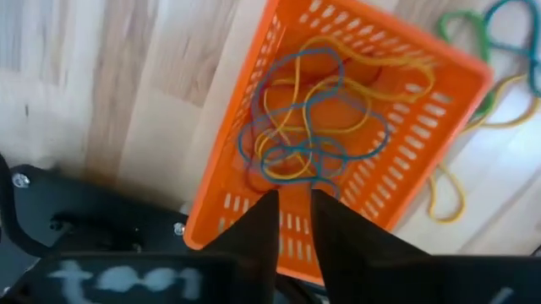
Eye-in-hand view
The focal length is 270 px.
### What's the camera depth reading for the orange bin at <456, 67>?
About 13 centimeters.

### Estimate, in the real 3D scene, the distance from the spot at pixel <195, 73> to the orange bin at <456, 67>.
About 15 centimeters.

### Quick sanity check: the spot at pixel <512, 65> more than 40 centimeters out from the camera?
No.

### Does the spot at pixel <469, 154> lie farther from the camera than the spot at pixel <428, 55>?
Yes.

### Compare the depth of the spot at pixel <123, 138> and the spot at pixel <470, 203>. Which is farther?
The spot at pixel <470, 203>.

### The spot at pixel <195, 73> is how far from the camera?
About 18 centimeters.

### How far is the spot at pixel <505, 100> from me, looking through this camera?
About 19 centimeters.

